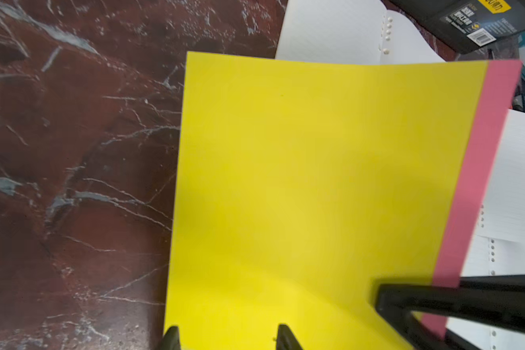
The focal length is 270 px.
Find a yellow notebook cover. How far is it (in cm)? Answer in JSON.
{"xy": [322, 153], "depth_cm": 14.3}
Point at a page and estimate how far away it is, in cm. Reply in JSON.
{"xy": [335, 13], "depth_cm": 31.5}
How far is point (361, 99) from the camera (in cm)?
13.4
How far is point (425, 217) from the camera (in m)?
0.13
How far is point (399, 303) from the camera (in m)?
0.13
